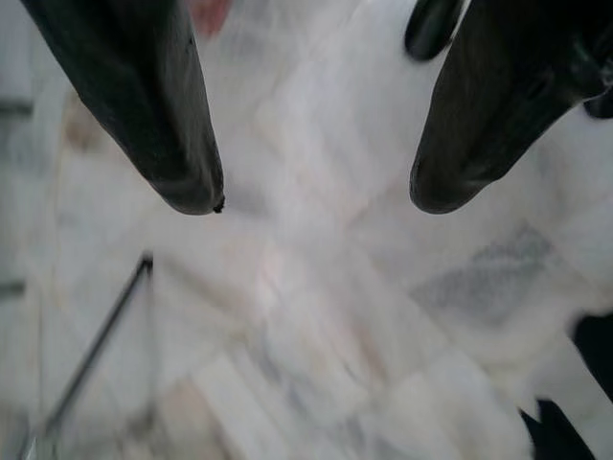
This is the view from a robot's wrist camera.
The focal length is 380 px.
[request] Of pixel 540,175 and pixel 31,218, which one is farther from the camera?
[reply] pixel 31,218
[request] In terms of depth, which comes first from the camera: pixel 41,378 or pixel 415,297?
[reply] pixel 415,297
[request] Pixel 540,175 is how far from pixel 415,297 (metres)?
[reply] roughly 0.299 metres
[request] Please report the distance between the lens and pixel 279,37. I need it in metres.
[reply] roughly 0.659 metres
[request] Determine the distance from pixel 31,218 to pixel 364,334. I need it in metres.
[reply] roughly 0.768 metres
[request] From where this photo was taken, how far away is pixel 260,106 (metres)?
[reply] roughly 0.695 metres
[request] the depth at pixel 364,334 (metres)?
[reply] roughly 0.769 metres
